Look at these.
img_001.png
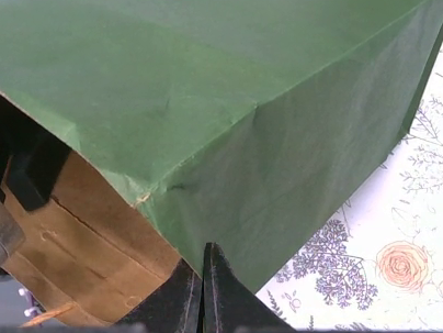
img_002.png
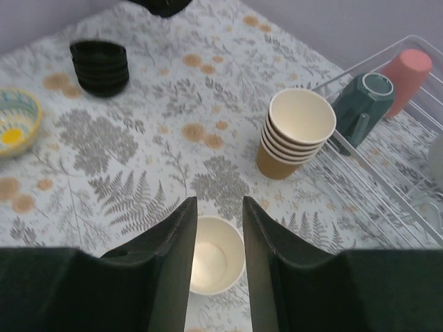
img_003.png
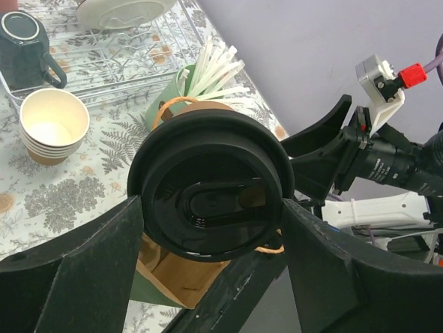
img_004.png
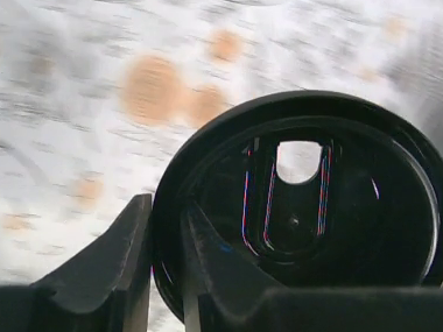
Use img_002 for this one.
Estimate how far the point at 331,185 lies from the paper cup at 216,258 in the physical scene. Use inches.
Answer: 9.2 in
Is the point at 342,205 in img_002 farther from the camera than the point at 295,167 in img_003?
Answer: Yes
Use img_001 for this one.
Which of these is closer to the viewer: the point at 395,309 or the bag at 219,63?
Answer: The bag at 219,63
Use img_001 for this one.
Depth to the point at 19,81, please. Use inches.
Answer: 4.8 in
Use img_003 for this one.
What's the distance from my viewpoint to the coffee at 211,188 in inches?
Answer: 5.6 in
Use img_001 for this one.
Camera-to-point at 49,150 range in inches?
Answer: 8.5 in
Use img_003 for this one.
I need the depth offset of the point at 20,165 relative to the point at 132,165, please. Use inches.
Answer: 13.4 in
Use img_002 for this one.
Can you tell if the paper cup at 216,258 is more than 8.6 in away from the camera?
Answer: Yes
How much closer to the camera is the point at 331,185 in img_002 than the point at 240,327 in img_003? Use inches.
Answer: 6.3 in
